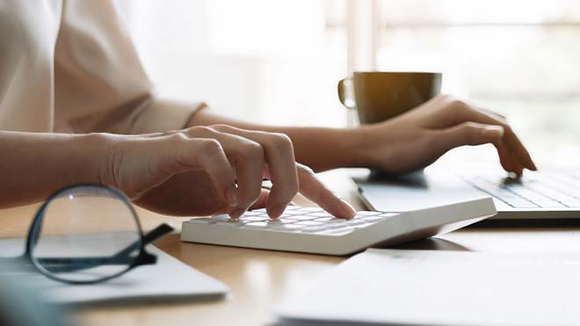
Is the eyeglass lens at [87, 235] further away from the camera than the spot at [37, 182]? Write 1 for yes and 0 for no. -> 0
What is the direct line distance between the white calculator at [334, 229] and the eyeglass lens at [87, 235]? Answer in a sentence. -> Measured point to point, the white calculator at [334, 229] and the eyeglass lens at [87, 235] are 15.0 centimetres apart.
From where this photo was taken, how far away is the white calculator at [334, 229]? Answer in a sentence. -> The z-distance from the camera to the white calculator at [334, 229] is 70.5 centimetres.
Tell me how far into the scene the spot at [501, 224] sits, measured from the camera. Answer in a sentence. -> The spot at [501, 224] appears at a camera distance of 80.7 centimetres.
How far from the camera would you say the spot at [34, 166] is? Tell me briefly. -> The depth of the spot at [34, 166] is 78.8 centimetres.
How much is the distance from the spot at [501, 224] to the spot at [199, 181]? Answer in a sentence. -> The direct distance between the spot at [501, 224] and the spot at [199, 181] works out to 19.4 centimetres.
Is the spot at [199, 181] at less than 100 centimetres from the camera? Write 1 for yes and 0 for no. -> 1
